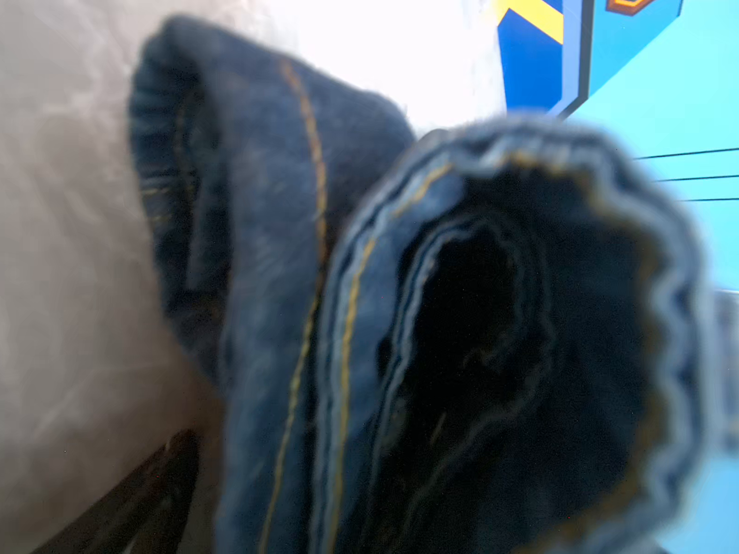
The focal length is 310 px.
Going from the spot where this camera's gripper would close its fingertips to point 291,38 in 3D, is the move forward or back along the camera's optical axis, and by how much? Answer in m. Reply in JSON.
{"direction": "forward", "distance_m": 0.017}

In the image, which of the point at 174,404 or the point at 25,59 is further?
the point at 174,404

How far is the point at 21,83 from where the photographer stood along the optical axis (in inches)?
2.28

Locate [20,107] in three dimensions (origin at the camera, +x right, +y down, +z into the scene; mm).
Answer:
(-72, -33, 58)

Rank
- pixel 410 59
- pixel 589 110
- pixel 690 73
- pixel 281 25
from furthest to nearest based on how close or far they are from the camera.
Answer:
pixel 589 110 > pixel 690 73 > pixel 410 59 > pixel 281 25

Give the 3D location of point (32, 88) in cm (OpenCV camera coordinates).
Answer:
(-7.1, -3.7, 5.9)

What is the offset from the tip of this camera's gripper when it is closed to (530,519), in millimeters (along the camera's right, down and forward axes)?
(35, -9, -39)

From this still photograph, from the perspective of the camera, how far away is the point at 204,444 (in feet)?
0.33

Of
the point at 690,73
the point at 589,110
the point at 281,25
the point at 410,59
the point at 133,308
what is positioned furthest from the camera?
the point at 589,110

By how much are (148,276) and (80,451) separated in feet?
0.14

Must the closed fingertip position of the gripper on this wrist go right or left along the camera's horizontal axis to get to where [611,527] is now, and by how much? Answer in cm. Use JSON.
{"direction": "right", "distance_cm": 4.2}

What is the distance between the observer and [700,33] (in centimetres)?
31.0

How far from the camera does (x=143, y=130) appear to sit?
73mm

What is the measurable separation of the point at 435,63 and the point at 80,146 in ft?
0.70

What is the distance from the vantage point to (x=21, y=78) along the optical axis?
0.06 m

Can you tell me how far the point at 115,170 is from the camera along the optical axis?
0.238 ft

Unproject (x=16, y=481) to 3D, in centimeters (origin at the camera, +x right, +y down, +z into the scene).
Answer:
(-7.8, 4.2, 6.4)

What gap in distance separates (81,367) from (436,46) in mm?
248

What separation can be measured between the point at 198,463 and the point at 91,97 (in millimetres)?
99

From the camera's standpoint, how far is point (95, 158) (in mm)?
69

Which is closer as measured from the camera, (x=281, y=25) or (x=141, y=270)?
(x=141, y=270)

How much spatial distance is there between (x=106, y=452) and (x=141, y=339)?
0.091 feet

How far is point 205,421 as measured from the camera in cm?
9.9

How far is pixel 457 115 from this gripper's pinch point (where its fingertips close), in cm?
24.7

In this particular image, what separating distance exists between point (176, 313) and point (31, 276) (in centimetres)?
3.1

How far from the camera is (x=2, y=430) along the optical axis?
0.06 meters

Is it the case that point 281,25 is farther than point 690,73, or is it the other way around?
point 690,73
